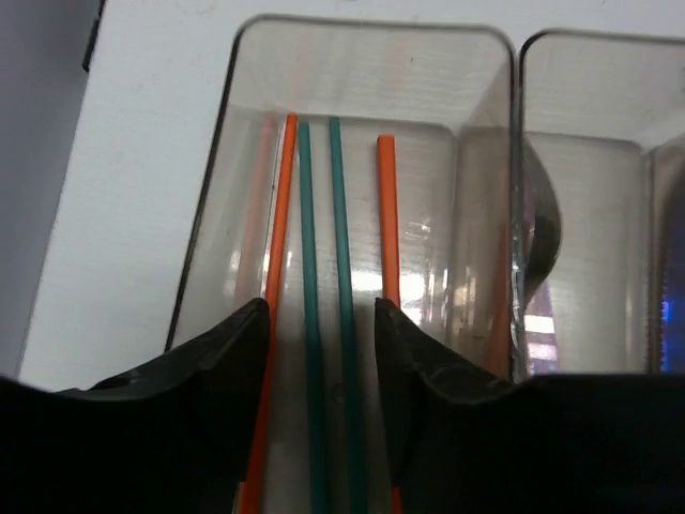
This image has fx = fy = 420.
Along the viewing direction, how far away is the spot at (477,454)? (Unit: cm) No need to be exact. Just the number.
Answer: 5
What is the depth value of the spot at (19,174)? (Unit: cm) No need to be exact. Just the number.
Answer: 19
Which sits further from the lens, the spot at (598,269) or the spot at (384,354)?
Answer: spot at (598,269)
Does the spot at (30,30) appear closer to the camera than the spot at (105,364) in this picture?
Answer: No.
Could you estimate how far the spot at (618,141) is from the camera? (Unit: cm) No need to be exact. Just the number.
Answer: 17
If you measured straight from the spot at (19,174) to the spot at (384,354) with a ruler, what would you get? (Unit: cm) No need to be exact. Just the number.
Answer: 19
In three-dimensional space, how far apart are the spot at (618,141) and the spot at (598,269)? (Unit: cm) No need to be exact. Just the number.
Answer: 5
